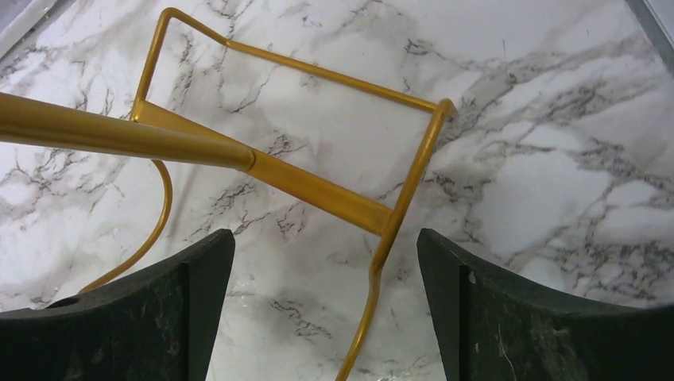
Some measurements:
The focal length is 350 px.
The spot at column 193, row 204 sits 22.5 centimetres from the camera.
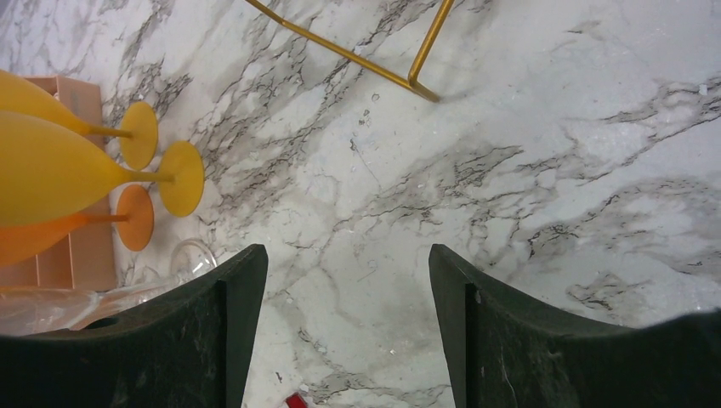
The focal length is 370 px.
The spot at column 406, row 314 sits 24.0 centimetres from the camera.
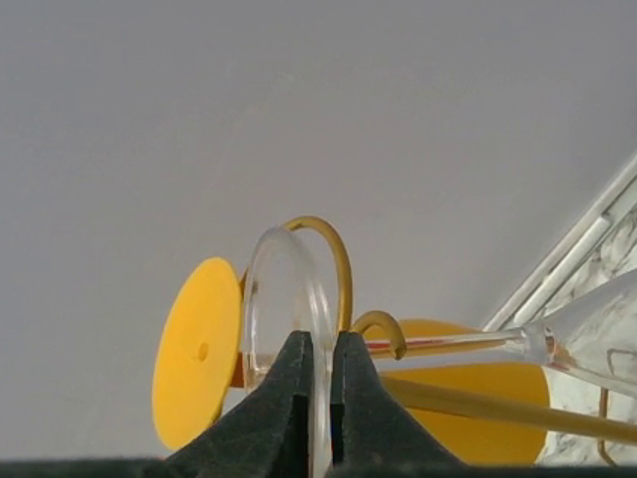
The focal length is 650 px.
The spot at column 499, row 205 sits 52.3 centimetres from the camera.
